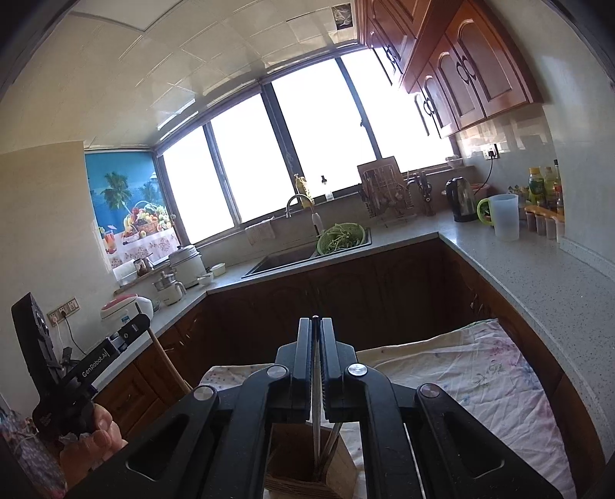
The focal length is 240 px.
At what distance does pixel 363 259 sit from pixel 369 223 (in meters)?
0.515

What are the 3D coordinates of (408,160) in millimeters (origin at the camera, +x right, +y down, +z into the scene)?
(734, -790, 1585)

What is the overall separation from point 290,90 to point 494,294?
78.84 inches

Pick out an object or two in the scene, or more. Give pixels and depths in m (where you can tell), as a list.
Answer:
- patterned cloth (481, 376): 0.320 m
- thin metal utensil (316, 418)

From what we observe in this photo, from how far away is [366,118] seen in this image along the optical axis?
155.2 cm

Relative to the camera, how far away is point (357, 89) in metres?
1.487

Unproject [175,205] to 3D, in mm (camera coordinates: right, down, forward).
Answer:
(-1416, -599, 2106)

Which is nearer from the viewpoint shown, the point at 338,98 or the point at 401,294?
the point at 401,294

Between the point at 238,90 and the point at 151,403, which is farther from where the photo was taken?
the point at 238,90

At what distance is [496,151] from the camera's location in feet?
3.105

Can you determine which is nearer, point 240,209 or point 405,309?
point 405,309

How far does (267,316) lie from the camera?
140.3 centimetres

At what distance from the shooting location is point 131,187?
161.1 centimetres

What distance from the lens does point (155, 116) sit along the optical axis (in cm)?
140.6

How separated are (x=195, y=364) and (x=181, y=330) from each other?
22.0 centimetres

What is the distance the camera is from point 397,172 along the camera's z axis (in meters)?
1.354

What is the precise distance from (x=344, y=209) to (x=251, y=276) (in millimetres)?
784

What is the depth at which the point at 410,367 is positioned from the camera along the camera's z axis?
1.399ft
